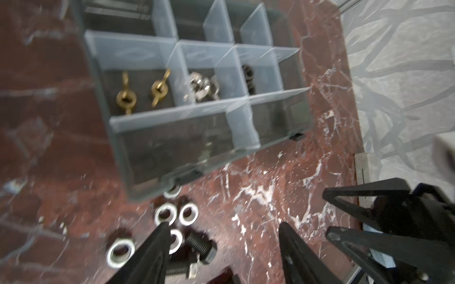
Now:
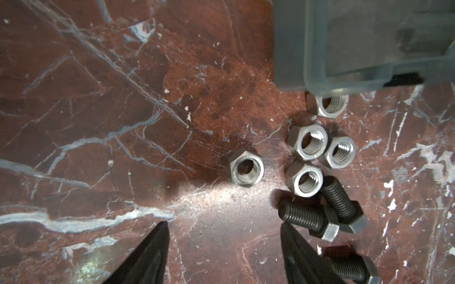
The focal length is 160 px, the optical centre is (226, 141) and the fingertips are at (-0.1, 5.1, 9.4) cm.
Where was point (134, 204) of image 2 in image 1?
out of view
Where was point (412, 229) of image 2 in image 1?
[263, 239]
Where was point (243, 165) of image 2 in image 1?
[120, 248]
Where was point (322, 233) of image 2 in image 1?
[188, 273]
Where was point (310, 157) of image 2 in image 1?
[170, 223]
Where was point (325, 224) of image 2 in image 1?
[189, 265]
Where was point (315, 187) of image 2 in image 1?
[177, 243]
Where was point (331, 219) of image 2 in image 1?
[192, 260]
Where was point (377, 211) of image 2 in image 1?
[235, 238]
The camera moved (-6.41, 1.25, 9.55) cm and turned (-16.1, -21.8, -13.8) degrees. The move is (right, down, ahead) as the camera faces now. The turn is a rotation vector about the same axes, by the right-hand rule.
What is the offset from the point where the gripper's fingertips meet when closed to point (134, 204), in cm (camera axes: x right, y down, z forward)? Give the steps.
In image 1: out of view, so can't triangulate
Depth by eye ≈ 11.5 cm
Right of the camera ≈ -6.7 cm
Down from the camera ≈ 4.2 cm
From the fingertips = (right, down, depth) − fingertips = (-6.7, 4.2, 11.5) − (-0.1, 5.1, 9.4) = (-6.6, -0.9, 2.1) cm
If I closed now, would that point be between the fingertips? no
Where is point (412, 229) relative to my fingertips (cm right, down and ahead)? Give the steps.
In image 1: (263, 239)
Lens distortion: small
Corrected for the turn = (263, 239) rotated by (16.1, 21.8, 13.8) degrees = (305, 207)
Parallax in x = 305 − 412 = -107 px
Pixels from centre = 305 − 226 = 79 px
Depth = (focal length × move right − pixels from centre × move ahead) ÷ parallax = (160 × (-6.41) − 79 × 9.55) ÷ (-107) = (-1025.6 − 754.45) ÷ (-107) = -1780.05 ÷ (-107) = 16.6 cm
Right of the camera ≈ 19.4 cm
Down from the camera ≈ 8.6 cm
From the fingertips = (right, down, depth) − fingertips = (19.4, 8.6, 16.6) − (-0.1, 5.1, 9.4) = (19.5, 3.5, 7.2) cm
If I closed now, would that point be between the fingertips? no
